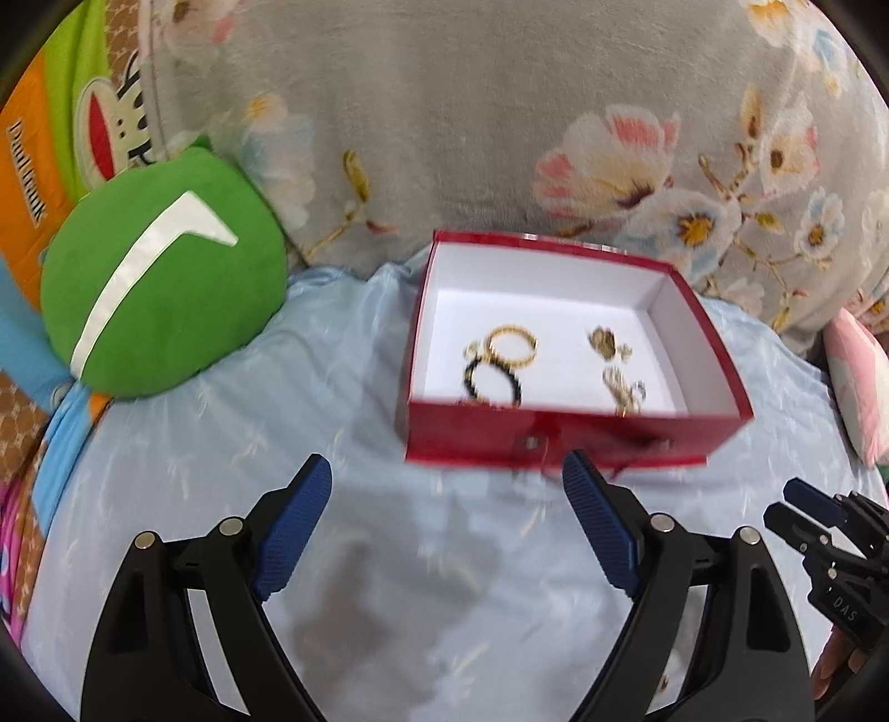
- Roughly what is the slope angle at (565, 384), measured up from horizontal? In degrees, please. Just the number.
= 6
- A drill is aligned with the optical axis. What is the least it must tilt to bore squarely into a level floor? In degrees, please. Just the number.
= 46
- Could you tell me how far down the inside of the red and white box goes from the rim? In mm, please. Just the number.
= 91
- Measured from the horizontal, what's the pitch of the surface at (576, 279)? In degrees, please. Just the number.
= 85
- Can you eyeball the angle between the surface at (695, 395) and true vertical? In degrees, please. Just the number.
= 3
